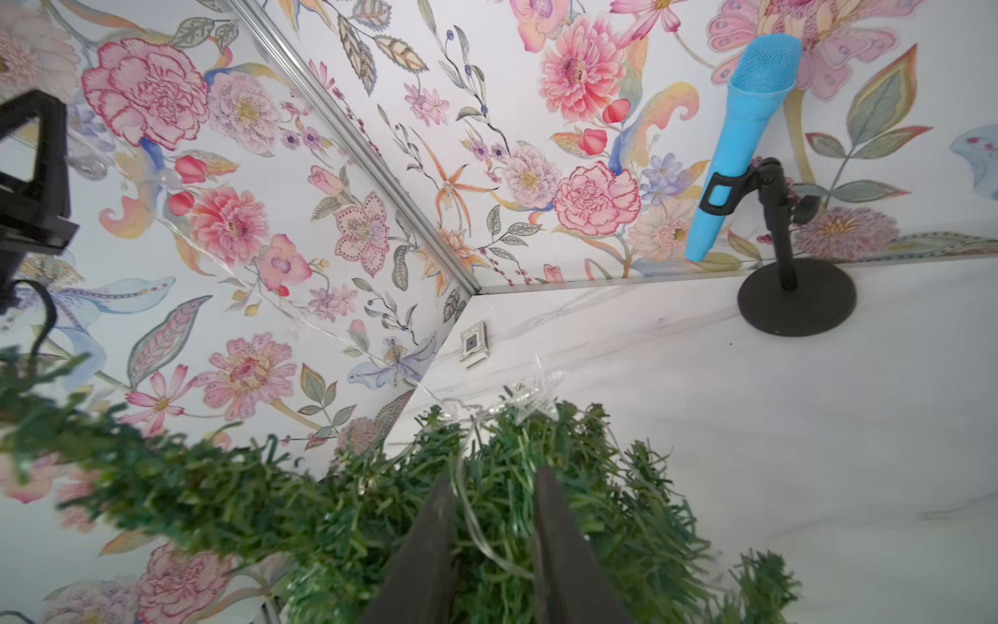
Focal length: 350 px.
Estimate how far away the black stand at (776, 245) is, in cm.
39.6
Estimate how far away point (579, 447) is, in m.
0.150
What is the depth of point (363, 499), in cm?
12.4
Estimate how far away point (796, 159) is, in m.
0.397
